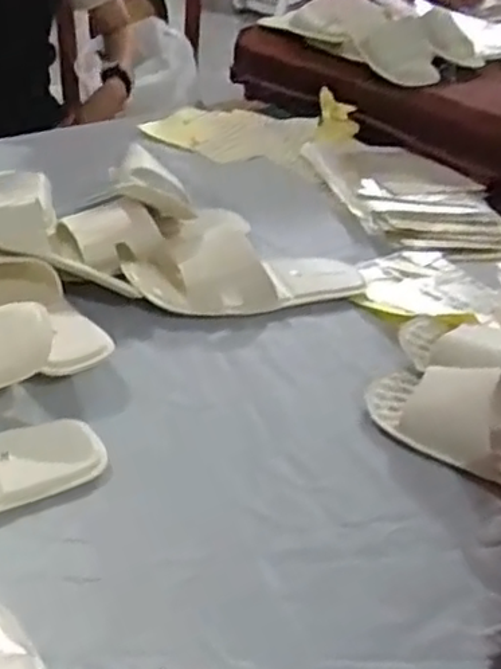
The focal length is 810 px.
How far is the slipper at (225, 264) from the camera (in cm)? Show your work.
Edges: (125, 278), (354, 267)
Actual size across the line of sight: about 25.0 cm
Size in pixels = sqrt((354 - 125)^2 + (278 - 267)^2) = 229 px
Depth = focal length * actual size / size in pixels = 810 * 25.0 / 229 = 88.4 cm
